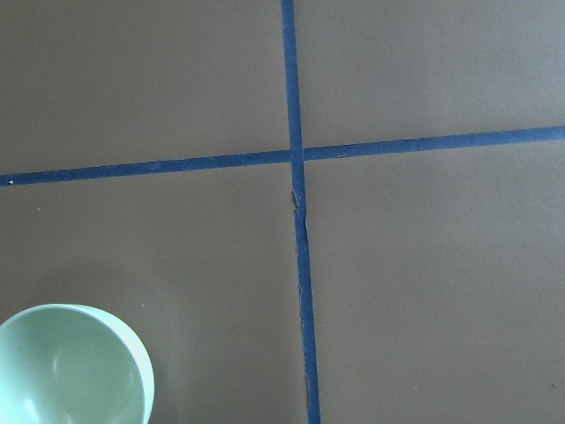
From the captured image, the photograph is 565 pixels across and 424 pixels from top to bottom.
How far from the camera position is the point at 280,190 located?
33.7 centimetres

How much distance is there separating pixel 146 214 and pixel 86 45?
15.7 centimetres

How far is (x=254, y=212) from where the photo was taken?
0.339 m

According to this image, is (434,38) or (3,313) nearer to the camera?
(434,38)

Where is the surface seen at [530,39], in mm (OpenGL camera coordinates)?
(194, 135, -320)

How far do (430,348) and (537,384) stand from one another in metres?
0.086

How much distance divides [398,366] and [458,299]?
0.234 ft

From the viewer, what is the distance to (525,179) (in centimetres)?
31.9

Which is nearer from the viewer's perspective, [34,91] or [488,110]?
[488,110]

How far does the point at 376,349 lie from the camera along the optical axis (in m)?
0.329

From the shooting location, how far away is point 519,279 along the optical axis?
319 mm

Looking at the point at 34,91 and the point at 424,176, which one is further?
the point at 34,91

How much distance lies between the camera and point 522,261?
0.319m

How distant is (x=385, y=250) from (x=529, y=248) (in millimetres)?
111

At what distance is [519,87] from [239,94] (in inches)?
8.79

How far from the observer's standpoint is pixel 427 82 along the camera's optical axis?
32.7 cm

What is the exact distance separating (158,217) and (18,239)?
130 mm

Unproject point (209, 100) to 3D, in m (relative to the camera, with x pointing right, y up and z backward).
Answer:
(-0.062, 0.093, -0.344)

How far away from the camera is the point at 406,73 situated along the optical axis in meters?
0.328

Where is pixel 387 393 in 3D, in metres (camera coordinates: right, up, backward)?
(0.084, -0.147, -0.328)

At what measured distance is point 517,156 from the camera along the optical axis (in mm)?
320
